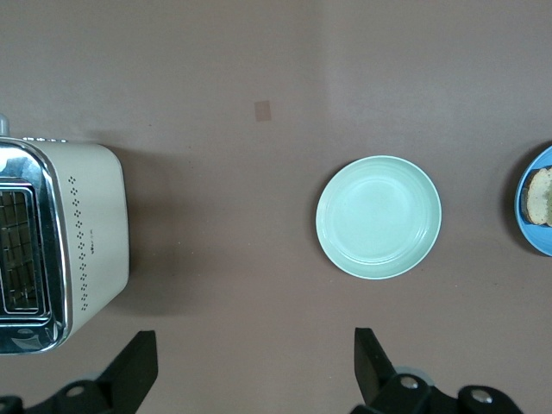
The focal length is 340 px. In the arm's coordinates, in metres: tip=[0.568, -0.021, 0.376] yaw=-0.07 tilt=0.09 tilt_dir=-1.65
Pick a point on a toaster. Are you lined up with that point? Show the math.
Toaster: pixel (64, 223)
Spot straight below the gripper: (272, 206)
Offset right in the image ≈ -0.229 m
Offset up in the image ≈ 0.014 m, ignoring height (the point only appears below the landing spot because of the viewpoint)
Image right, in the arm's axes = (cos(yaw), sin(yaw)) = (cos(-0.07), sin(-0.07)) = (0.998, -0.070)
Image up, in the arm's axes = (-sin(yaw), cos(yaw)) = (0.070, 0.998)
Move = offset right · image right + offset up · image up = -0.229 · (0.998, -0.070) + 0.014 · (0.070, 0.998) = (-0.228, 0.030) m
Target = tip + move = (0.568, -0.021) + (-0.228, 0.030) = (0.340, 0.009) m
Length of the move = √((-0.228)² + 0.030²) = 0.230 m
Lined up (within 0.02 m)? 0.230 ≥ 0.02, so no
